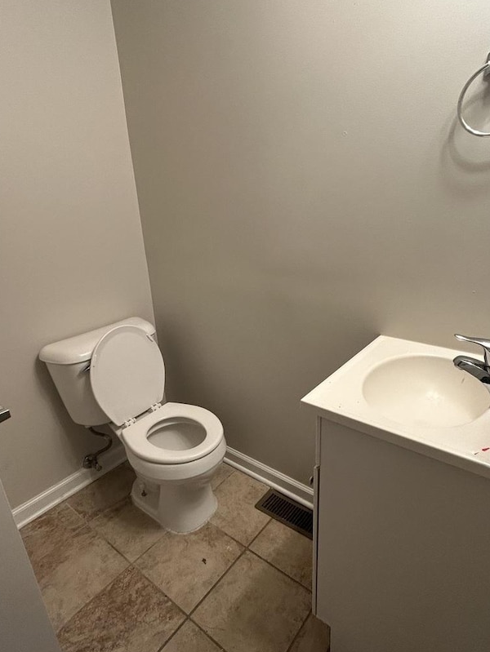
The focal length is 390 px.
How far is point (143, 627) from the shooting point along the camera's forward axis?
1.26 metres

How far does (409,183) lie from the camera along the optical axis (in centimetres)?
108

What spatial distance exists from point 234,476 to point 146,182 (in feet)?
4.76

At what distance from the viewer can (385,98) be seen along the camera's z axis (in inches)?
41.5

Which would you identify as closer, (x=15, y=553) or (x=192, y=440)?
(x=15, y=553)

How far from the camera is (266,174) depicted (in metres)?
1.36

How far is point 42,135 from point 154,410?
46.6 inches

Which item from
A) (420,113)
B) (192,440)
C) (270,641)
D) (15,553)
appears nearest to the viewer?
(15,553)

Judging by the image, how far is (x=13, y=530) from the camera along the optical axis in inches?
30.2

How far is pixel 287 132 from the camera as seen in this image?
1.27m

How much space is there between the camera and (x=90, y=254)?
170cm

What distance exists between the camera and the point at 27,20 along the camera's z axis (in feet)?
4.47

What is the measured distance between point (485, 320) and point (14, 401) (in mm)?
1713

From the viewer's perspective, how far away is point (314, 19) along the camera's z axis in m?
1.11

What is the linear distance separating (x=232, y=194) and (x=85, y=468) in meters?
1.46

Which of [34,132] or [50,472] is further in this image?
[50,472]

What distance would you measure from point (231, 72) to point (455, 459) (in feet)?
4.42

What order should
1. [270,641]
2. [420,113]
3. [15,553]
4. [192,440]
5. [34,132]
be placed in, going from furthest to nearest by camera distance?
1. [192,440]
2. [34,132]
3. [270,641]
4. [420,113]
5. [15,553]

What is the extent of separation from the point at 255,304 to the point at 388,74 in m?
0.86

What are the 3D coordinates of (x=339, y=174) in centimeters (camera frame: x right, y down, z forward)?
(29, -47, 120)

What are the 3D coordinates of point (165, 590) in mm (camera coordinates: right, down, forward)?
(-285, 947, 1374)

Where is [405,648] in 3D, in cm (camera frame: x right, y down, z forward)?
(40, 80, 95)

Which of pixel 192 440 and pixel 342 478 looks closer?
pixel 342 478
